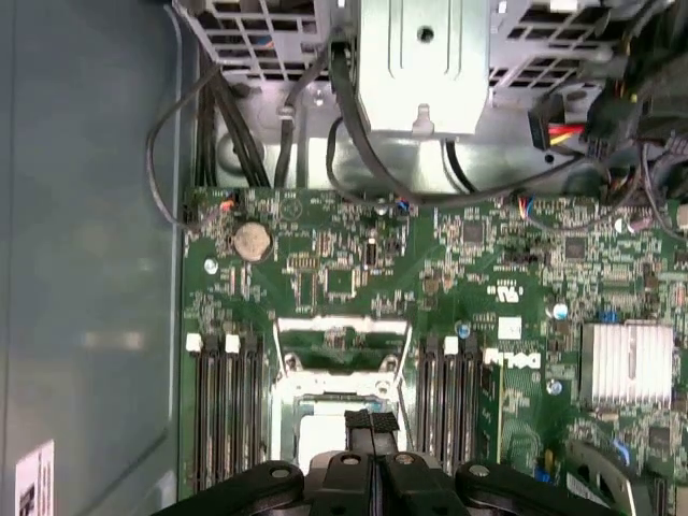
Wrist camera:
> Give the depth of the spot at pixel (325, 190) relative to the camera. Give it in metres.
about 0.238 metres
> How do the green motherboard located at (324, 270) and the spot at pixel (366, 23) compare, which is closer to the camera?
the spot at pixel (366, 23)
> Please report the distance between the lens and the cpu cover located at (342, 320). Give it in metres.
about 0.238 metres
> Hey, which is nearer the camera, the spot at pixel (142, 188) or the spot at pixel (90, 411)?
the spot at pixel (90, 411)
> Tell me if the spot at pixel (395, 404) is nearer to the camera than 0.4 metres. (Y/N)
Y
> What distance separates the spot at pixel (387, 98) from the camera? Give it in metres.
about 0.155 metres
